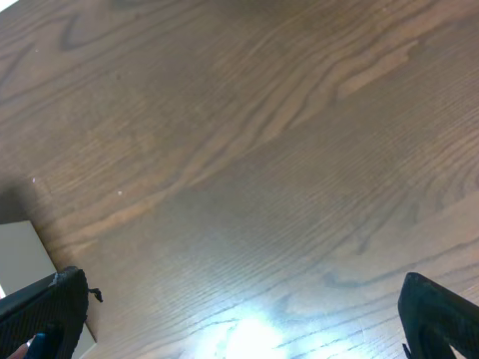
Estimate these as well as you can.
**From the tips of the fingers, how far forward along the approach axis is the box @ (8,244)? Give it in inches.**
9.5 inches

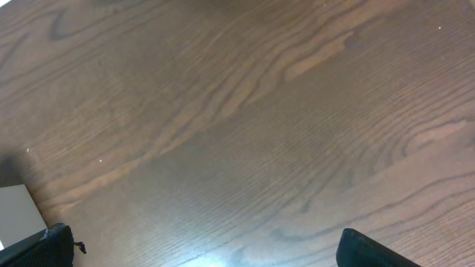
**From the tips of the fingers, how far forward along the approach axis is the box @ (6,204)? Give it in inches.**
9.5 inches

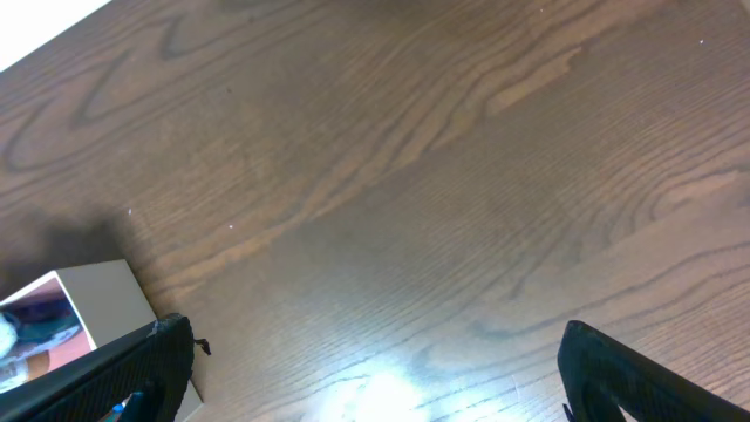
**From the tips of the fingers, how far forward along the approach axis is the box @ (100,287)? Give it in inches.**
9.5 inches

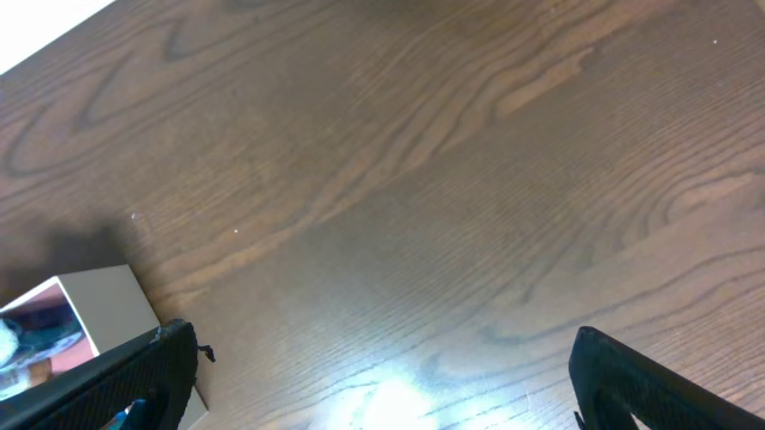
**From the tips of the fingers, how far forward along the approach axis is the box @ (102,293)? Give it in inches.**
9.5 inches

